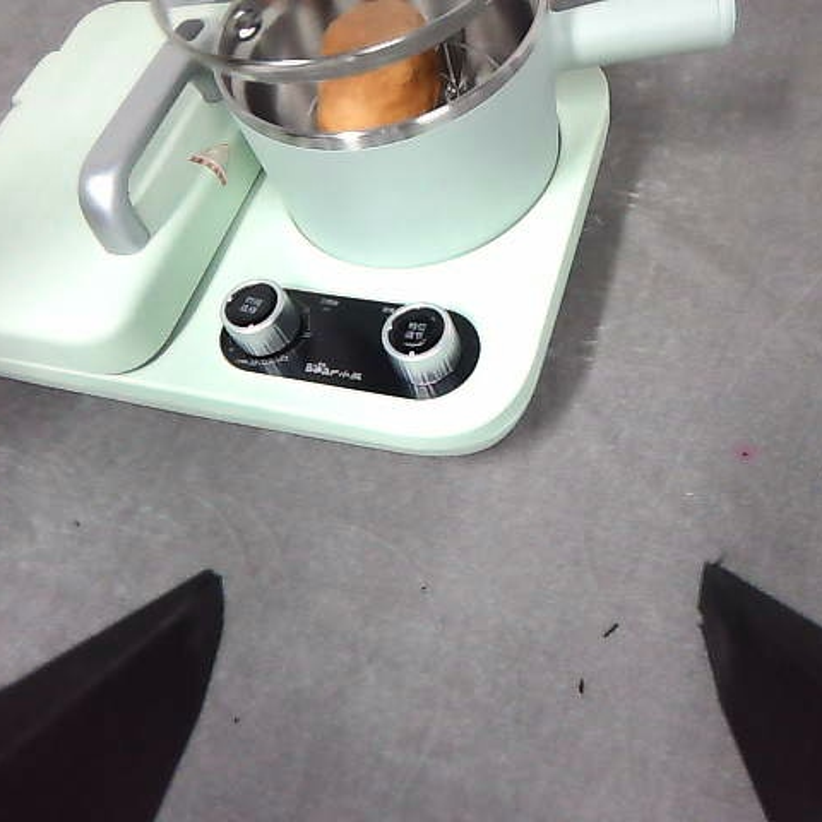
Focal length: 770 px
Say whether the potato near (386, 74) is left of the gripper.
yes
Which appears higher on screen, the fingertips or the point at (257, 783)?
the fingertips
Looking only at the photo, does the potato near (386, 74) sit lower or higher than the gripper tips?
higher
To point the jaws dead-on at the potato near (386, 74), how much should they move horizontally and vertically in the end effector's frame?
3.3 centimeters to the left, 8.6 centimeters up
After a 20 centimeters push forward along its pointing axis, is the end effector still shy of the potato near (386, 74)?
yes
